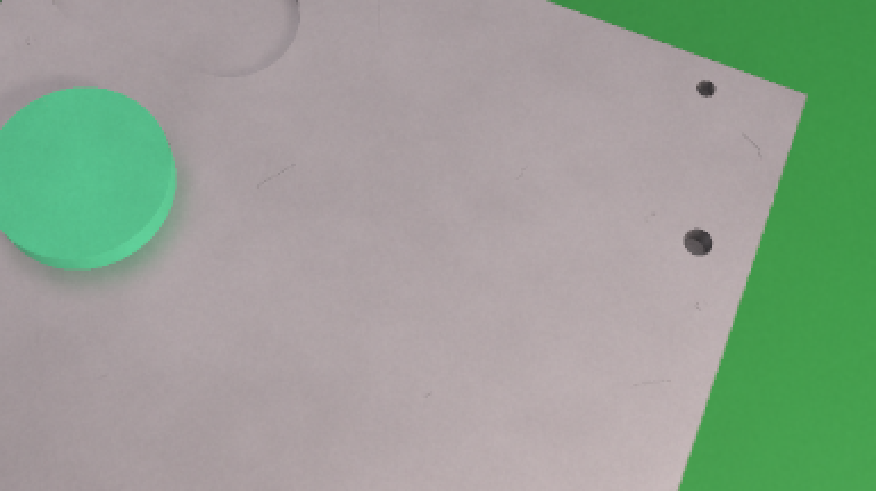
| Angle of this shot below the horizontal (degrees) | 70 |
